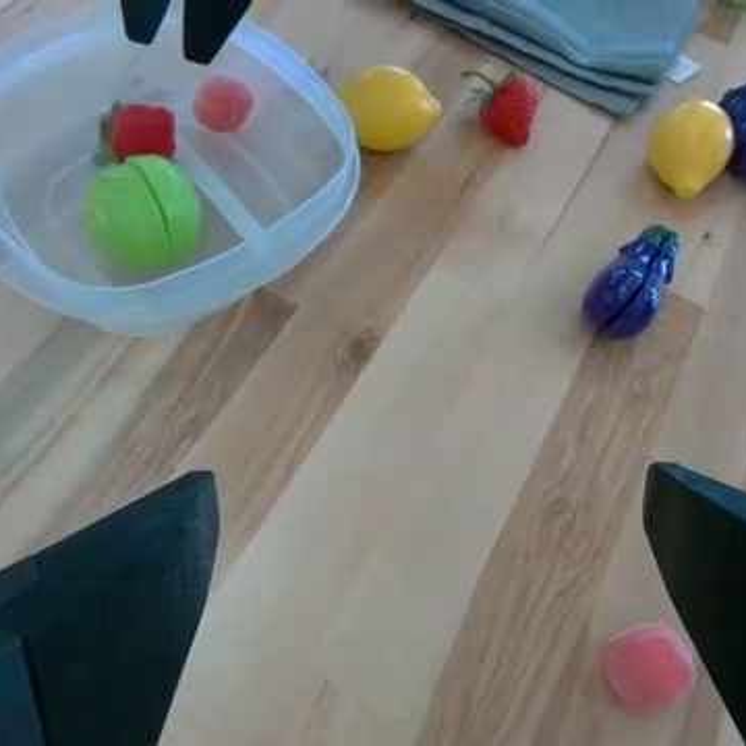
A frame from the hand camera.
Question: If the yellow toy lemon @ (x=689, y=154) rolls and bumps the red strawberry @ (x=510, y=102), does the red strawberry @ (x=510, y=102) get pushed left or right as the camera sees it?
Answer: left

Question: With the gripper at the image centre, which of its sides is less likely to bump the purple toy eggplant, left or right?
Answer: left

